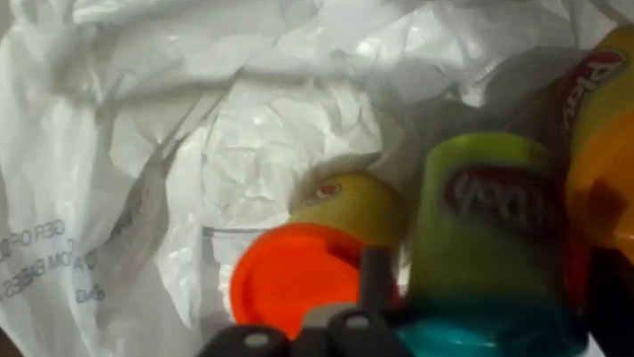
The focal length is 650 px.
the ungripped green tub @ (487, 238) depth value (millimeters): 158
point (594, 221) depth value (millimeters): 163
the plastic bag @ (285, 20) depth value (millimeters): 174
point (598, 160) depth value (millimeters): 152
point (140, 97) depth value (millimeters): 182
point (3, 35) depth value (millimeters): 155
